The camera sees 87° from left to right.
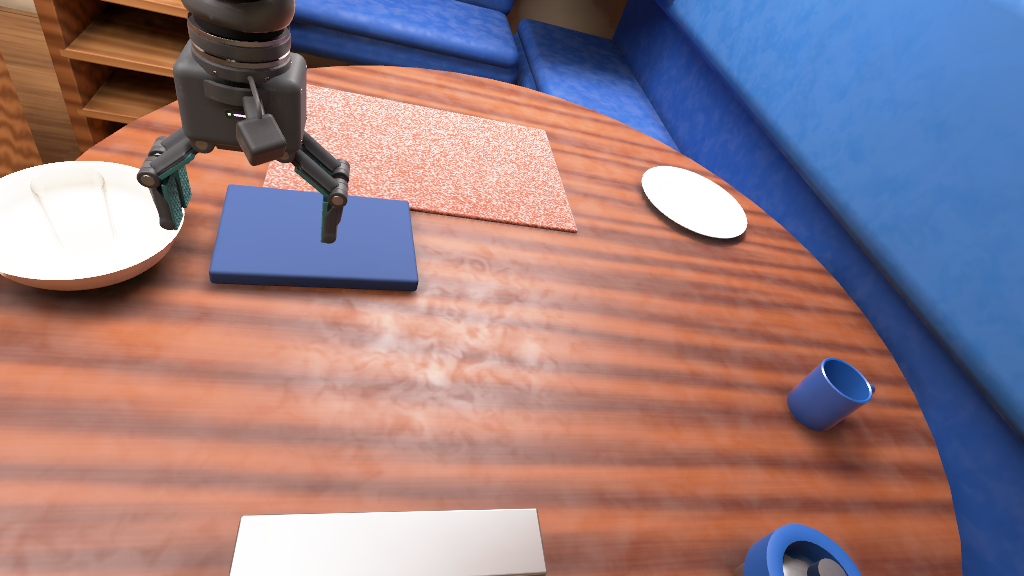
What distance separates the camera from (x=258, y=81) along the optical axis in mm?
373

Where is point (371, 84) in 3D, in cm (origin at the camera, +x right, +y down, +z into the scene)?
(-29.4, -42.6, 113.7)

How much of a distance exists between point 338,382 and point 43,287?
0.324 meters

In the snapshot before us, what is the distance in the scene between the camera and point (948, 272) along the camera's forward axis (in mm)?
865

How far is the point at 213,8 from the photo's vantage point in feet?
1.122

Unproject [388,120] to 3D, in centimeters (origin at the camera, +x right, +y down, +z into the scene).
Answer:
(-23.7, -32.2, 104.5)

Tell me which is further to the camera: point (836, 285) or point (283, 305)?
point (836, 285)

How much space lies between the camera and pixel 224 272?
673mm

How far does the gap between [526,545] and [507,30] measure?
6.662 ft

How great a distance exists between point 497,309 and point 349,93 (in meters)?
0.584

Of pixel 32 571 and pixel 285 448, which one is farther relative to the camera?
pixel 285 448

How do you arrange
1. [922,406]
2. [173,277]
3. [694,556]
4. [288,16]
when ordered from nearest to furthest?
[288,16] → [694,556] → [173,277] → [922,406]

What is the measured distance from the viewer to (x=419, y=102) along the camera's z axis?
3.745ft

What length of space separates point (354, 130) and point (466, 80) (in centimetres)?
39.1

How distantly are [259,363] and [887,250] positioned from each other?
1.031 metres

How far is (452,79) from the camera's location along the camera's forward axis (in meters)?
1.257

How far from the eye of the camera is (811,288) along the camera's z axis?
42.12 inches

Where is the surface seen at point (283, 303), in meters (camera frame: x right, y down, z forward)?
(-0.291, 0.020, 0.694)

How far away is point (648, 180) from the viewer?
3.796ft

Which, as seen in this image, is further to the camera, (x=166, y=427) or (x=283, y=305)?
(x=283, y=305)

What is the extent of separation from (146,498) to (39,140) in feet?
6.163

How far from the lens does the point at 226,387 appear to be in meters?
0.596

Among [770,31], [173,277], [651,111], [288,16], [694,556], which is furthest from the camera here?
[651,111]
